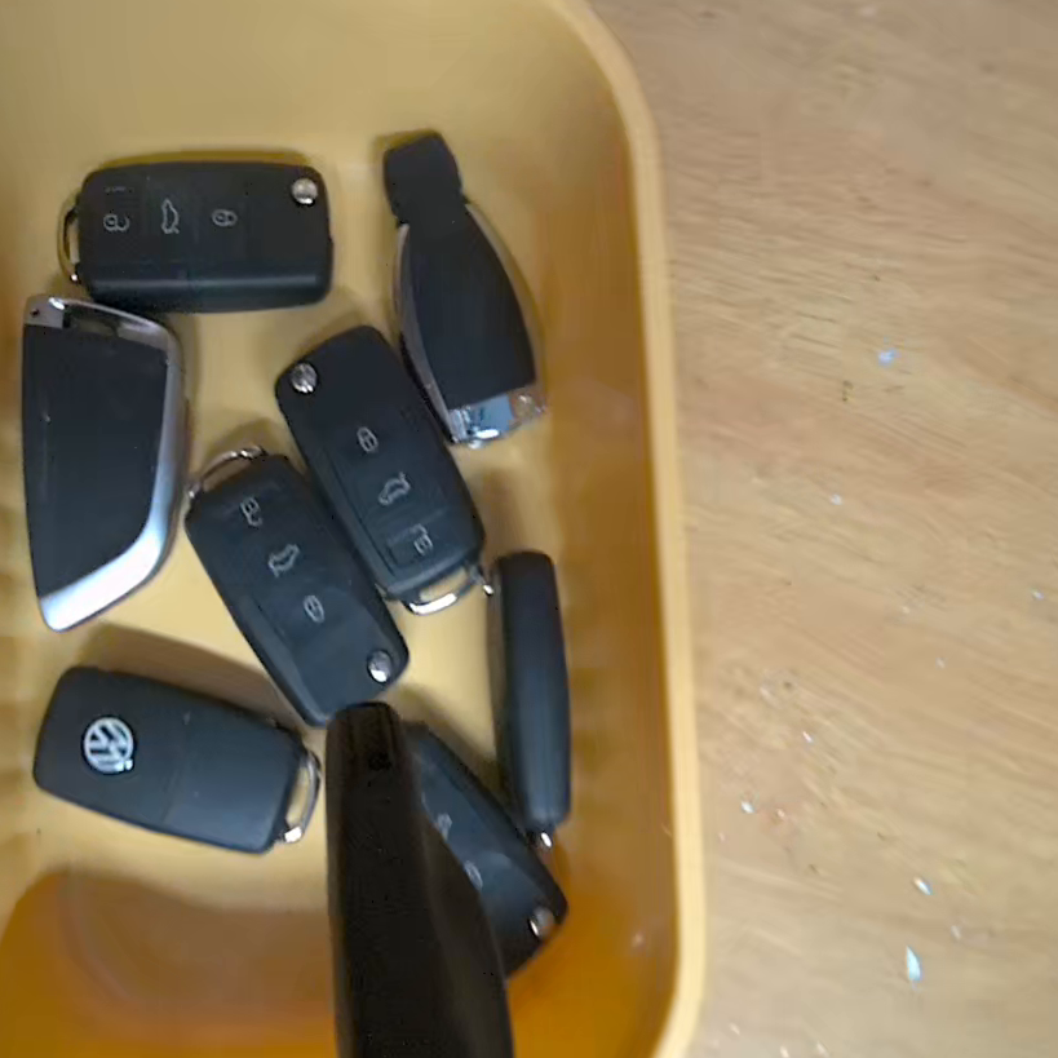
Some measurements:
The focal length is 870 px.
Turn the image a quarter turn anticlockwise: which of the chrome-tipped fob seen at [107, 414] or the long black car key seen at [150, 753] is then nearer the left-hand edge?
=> the chrome-tipped fob
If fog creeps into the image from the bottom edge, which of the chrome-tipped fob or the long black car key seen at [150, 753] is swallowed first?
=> the long black car key
